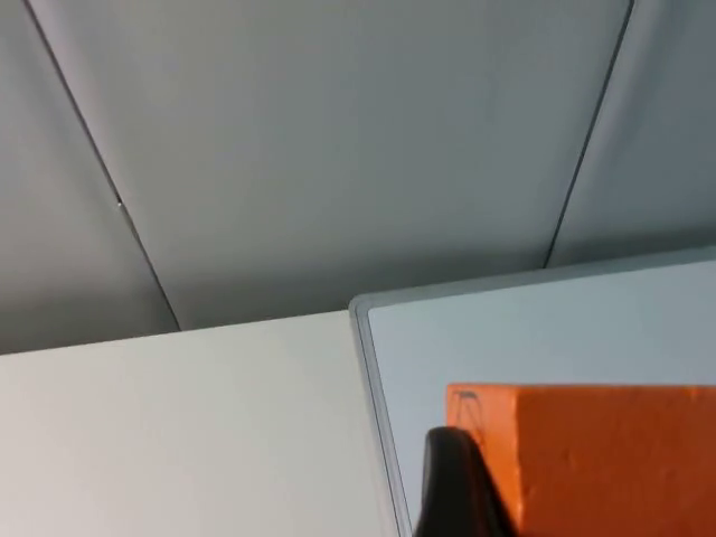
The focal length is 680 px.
[request] I'd like to know which is nearer the camera: the orange cube at [592, 459] or the grey partition wall at [336, 145].
[reply] The orange cube is the nearer one.
[request] Depth-wise, the point at [283, 27] or the point at [62, 292]: which comes first?
[reply] The point at [283, 27] is closer.
[request] If I drew a straight line from the grey partition wall at [336, 145] to the orange cube at [592, 459], how long would it be? [mm]
[reply] That's roughly 489 mm.
